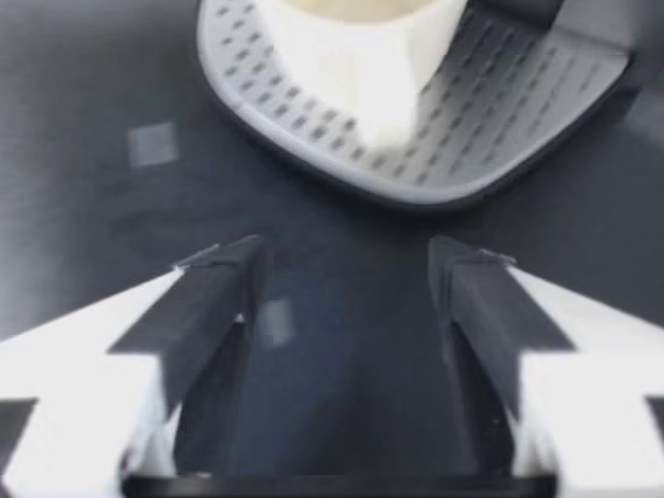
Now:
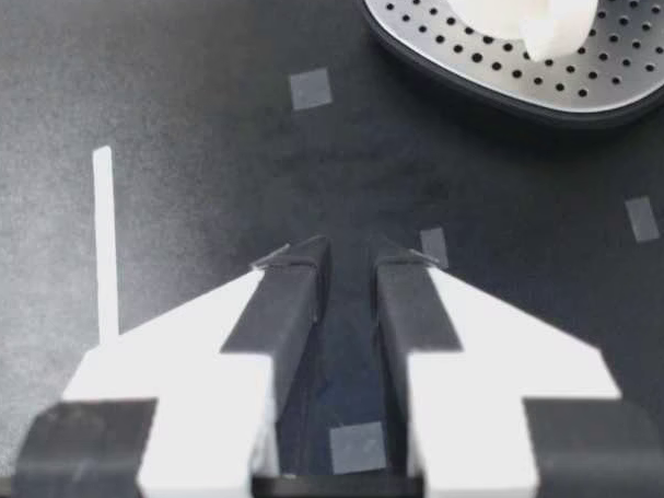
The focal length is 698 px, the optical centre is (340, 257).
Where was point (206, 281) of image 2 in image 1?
hidden
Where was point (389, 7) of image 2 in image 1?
[231, 73]
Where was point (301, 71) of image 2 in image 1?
[144, 126]
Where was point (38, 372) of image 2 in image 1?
out of view
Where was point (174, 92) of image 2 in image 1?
[9, 136]
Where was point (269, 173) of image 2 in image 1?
[107, 232]
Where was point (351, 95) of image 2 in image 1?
[199, 154]
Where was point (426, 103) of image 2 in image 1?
[275, 167]
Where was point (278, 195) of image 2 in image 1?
[115, 256]
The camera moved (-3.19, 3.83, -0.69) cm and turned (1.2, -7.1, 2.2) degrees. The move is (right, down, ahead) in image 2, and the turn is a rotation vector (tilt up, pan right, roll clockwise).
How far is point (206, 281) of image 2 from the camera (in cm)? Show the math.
Same point in image 1: hidden, so can't triangulate
Depth ≈ 32.2 cm
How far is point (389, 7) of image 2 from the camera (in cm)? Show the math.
Same point in image 1: (231, 73)
Lens distortion: small
With the camera's turn undone = (231, 73) rotated by (-1.2, 7.1, -2.2) degrees = (312, 93)
Shift in y = 93 - 7 = 86 px
Pixels from centre = 93 - 257 = -164 px
Depth = (focal length × move down - pixels from centre × move ahead) / shift = (698 × 3.83 - (-164) × (-0.69)) / 86 = (2673.34 - 113.16) / 86 = 2560.18 / 86 = 29.8 cm
